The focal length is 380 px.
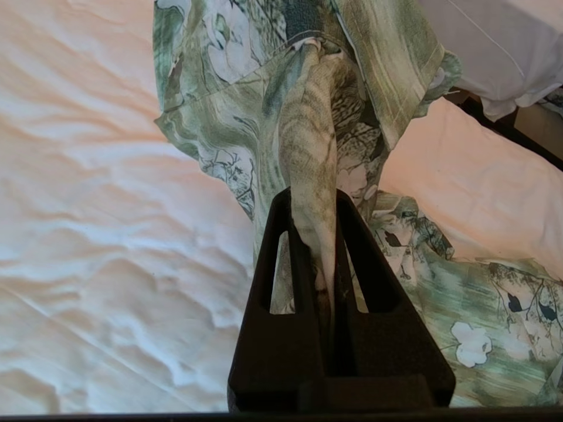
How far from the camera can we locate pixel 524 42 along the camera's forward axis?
0.939 meters

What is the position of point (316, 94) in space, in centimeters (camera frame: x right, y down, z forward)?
(0.9, -3.1, 10.3)

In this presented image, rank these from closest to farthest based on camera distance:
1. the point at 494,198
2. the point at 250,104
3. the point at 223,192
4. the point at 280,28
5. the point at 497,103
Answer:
the point at 280,28
the point at 250,104
the point at 223,192
the point at 494,198
the point at 497,103

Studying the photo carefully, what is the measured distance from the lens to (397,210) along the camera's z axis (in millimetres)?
429

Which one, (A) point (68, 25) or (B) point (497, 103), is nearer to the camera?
(A) point (68, 25)

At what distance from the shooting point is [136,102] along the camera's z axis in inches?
17.88

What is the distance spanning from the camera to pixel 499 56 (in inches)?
38.76

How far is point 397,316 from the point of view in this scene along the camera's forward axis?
8.1 cm

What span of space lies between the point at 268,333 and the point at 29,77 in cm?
49.6

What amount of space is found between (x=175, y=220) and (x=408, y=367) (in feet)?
1.193

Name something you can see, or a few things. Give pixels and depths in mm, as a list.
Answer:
- shirt [311, 146]: 96 mm

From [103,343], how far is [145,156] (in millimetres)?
200

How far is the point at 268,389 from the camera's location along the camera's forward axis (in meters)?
0.069

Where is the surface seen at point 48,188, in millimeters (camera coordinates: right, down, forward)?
(-240, -23, 390)

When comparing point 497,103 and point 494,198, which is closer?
point 494,198

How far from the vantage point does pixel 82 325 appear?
1.137 feet

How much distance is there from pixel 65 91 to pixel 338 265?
1.513 feet

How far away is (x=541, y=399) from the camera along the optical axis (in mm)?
392
